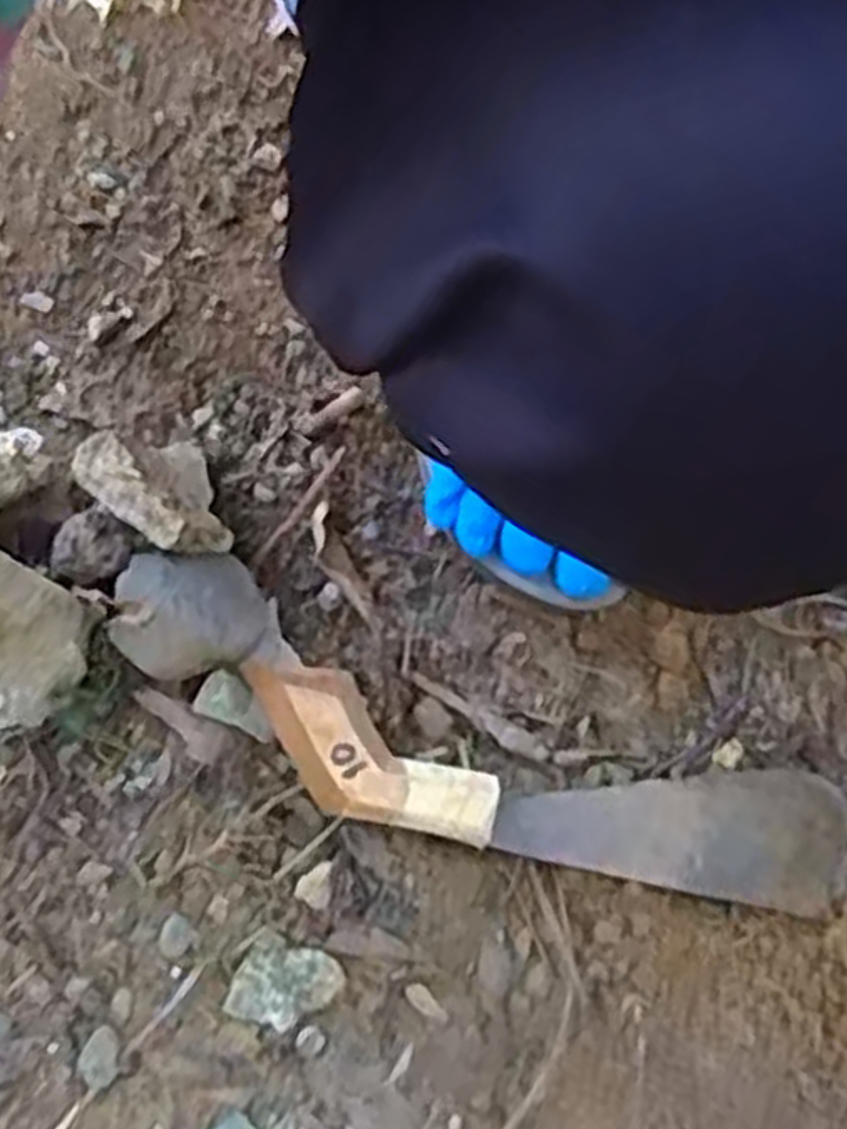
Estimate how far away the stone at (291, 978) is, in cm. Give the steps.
Edges: (237, 966), (335, 1000)
Actual size: about 4.3 cm
Size in pixels = sqrt((335 - 237)^2 + (1000 - 966)^2) = 104 px
Focal length: about 1140 px
Distance from the camera = focal length * actual size / size in pixels = 1140 * 4.3 / 104 = 47.1 cm
